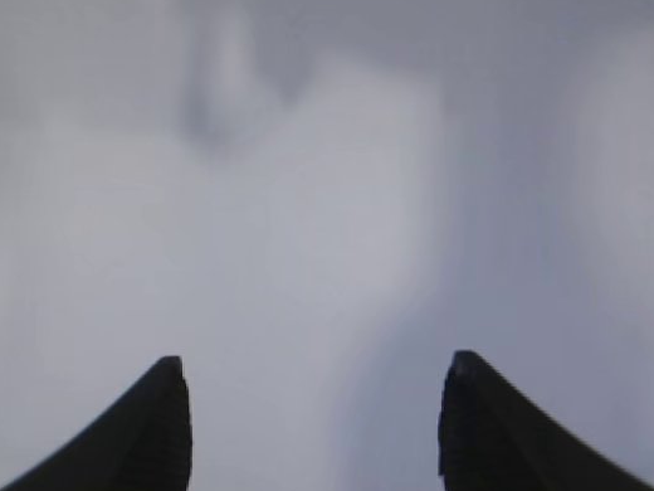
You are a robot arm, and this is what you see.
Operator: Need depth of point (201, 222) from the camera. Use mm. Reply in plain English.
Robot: In this image, the depth of point (201, 222) is roughly 248 millimetres.
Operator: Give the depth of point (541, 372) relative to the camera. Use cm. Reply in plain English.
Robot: Point (541, 372) is at a depth of 25.3 centimetres.
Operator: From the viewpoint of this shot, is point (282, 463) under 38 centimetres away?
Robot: yes
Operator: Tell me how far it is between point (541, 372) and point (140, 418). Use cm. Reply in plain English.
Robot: The vector from point (541, 372) to point (140, 418) has a length of 20.0 centimetres.
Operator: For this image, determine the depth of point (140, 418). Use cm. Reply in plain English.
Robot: From the lens, point (140, 418) is about 9.1 centimetres away.
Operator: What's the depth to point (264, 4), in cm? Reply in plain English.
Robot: The distance between the lens and point (264, 4) is 21.6 centimetres.
